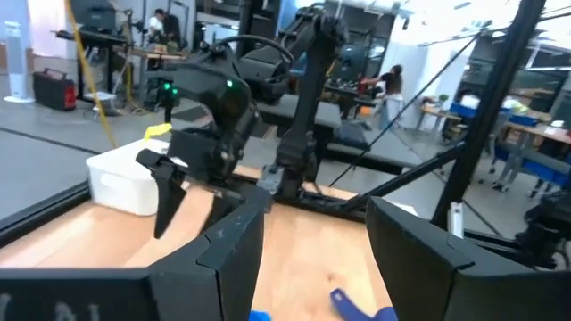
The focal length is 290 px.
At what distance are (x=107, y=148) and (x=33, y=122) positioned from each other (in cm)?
99.1

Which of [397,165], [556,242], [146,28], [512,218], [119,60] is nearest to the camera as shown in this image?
[556,242]

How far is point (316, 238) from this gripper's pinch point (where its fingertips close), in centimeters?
49.8

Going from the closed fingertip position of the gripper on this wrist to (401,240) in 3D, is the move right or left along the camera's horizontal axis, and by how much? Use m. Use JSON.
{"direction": "right", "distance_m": 0.021}

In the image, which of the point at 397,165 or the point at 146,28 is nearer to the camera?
the point at 397,165

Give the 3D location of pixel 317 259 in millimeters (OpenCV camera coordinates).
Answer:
(53, 175, 520)

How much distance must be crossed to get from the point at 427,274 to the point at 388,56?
5.348 m

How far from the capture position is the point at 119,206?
0.526 metres

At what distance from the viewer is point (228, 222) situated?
82mm

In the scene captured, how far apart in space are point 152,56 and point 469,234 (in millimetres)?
4941

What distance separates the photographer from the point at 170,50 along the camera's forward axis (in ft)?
16.280

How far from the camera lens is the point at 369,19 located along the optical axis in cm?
486.9

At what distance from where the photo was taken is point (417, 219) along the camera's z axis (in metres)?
0.083

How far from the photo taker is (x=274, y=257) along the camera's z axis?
50.0 cm

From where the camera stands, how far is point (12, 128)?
280.2 cm

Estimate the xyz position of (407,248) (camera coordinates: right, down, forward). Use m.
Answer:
(0.031, 0.022, 0.075)

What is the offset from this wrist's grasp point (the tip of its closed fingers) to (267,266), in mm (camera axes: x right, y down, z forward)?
(-45, 152, 367)

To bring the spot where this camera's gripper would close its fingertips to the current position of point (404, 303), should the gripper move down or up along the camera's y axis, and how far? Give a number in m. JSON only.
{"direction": "down", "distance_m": 0.019}

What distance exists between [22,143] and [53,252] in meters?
3.044

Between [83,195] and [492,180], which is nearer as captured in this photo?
[83,195]

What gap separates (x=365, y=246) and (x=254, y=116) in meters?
0.376

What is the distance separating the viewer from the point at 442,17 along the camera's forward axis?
4.721m

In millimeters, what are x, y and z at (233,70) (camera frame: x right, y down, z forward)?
(-63, -107, 334)

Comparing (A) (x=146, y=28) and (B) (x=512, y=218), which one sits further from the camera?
(A) (x=146, y=28)

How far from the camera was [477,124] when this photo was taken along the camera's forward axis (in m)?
0.591

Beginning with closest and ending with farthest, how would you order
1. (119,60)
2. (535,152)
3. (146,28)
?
(535,152) → (119,60) → (146,28)

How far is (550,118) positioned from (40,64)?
756.9cm
